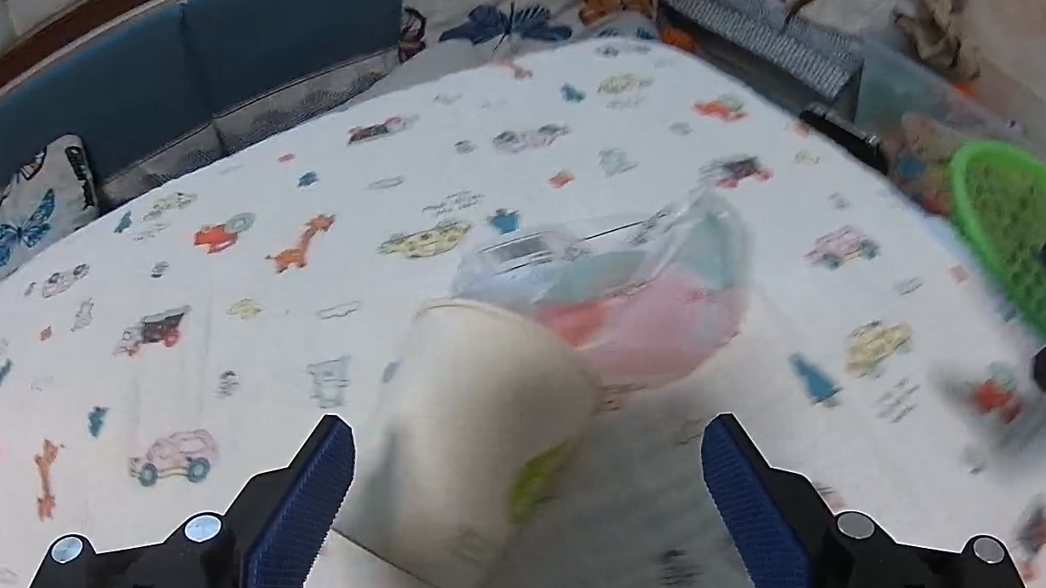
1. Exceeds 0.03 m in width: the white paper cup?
yes
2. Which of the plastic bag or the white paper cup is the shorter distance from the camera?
the white paper cup
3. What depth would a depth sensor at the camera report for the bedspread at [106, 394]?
0.219 m
